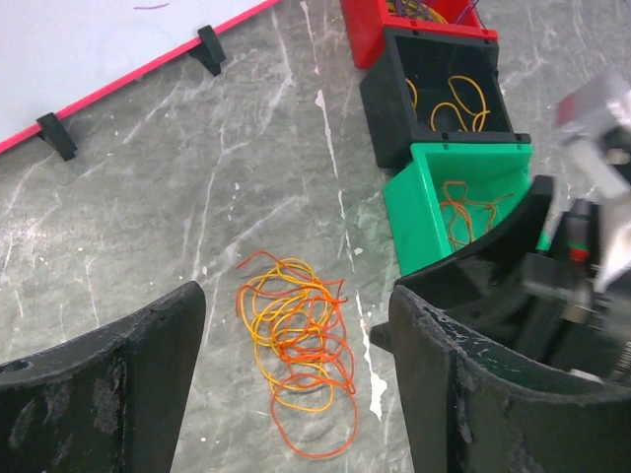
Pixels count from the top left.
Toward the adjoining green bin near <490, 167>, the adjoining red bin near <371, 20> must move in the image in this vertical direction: down.
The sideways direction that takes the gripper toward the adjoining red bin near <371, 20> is right.
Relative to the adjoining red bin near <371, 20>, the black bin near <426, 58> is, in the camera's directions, 0.059 metres to the right, 0.032 metres down and 0.015 metres forward.
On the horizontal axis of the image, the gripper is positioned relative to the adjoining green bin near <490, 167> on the left.
